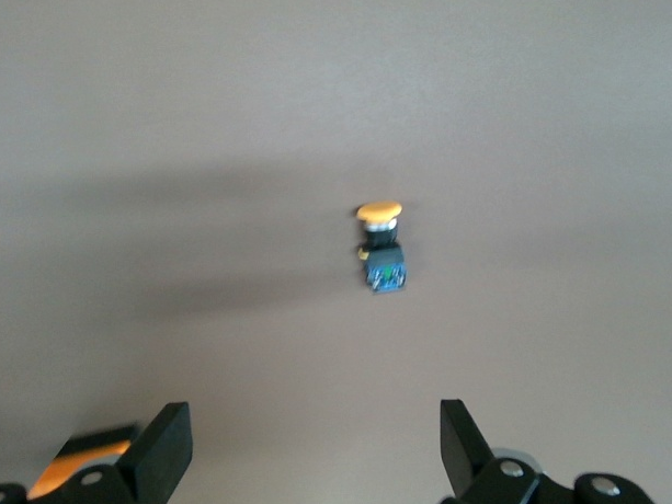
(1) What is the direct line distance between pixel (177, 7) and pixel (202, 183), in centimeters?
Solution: 14.0
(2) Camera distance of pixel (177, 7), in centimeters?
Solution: 33.7
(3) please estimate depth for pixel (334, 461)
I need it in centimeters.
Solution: 46.7
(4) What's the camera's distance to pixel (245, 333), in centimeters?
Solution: 41.6
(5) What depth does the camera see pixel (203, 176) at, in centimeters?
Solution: 37.4
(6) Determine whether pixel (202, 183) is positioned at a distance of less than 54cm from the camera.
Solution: yes
